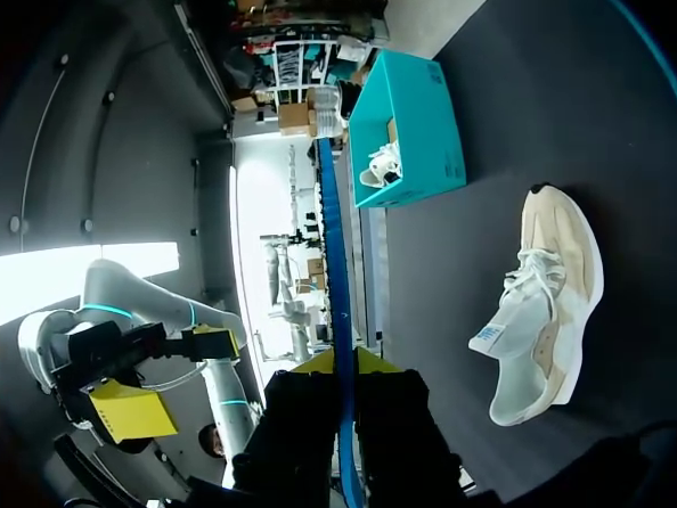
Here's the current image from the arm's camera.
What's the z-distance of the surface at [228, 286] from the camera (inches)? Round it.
Roughly 184in.
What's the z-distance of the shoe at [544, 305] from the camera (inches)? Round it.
Roughly 6in.
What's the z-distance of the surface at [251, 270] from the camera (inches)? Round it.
Roughly 186in.
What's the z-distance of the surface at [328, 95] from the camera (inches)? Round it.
Roughly 95in.
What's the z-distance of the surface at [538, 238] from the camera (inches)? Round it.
Roughly 7in.
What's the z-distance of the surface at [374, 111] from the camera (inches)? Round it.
Roughly 24in.
